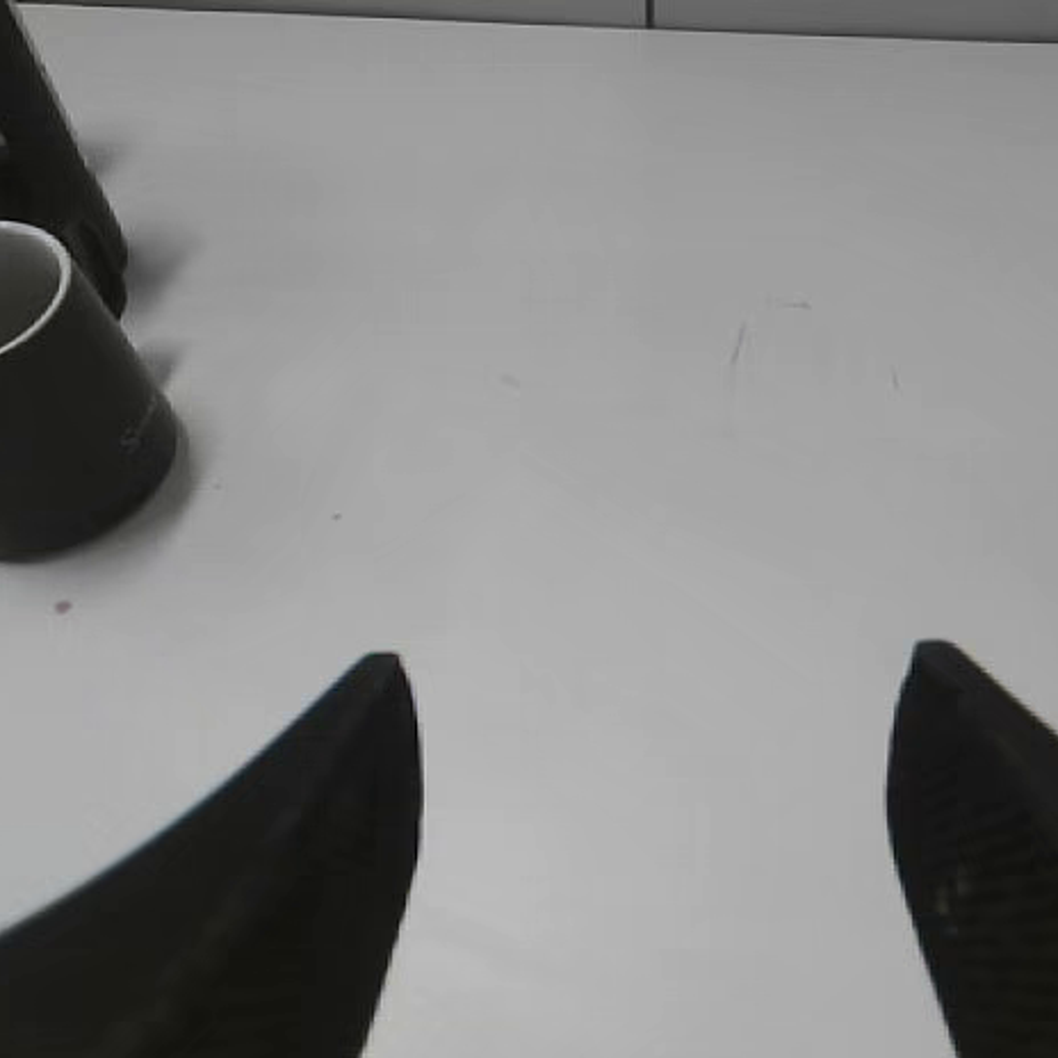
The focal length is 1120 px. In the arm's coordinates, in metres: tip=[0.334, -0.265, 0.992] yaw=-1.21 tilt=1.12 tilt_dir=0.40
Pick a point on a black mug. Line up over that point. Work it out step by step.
Black mug: at (33, 400)
Spot straight below the gripper: below the picture
Error right in the picture ≈ -0.209 m
Error up in the picture ≈ 0.205 m
Picture right, in the arm's axes = (cos(yaw), sin(yaw)) = (cos(-1.21), sin(-1.21)) = (0.353, -0.936)
Picture up, in the arm's axes = (-sin(yaw), cos(yaw)) = (0.936, 0.353)
Move = error right × picture right + error up × picture up = -0.209 × (0.353, -0.936) + 0.205 × (0.936, 0.353) = (0.118, 0.268) m
Goal = tip + move = (0.334, -0.265) + (0.118, 0.268) = (0.452, 0.003) m
Distance to move = √(0.118² + 0.268²) = 0.293 m
Lined up to begin with (within 0.02 m)? 0.293 ≥ 0.02, so no
